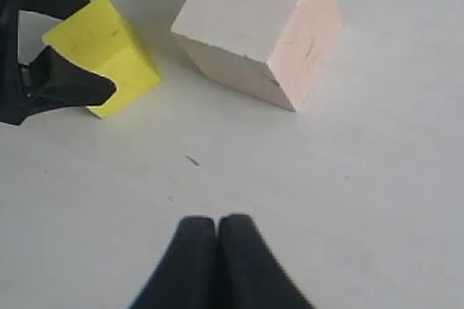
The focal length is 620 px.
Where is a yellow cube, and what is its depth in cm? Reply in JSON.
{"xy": [97, 37], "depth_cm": 47.8}
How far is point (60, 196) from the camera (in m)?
0.498
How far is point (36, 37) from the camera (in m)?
0.584
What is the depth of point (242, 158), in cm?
45.5
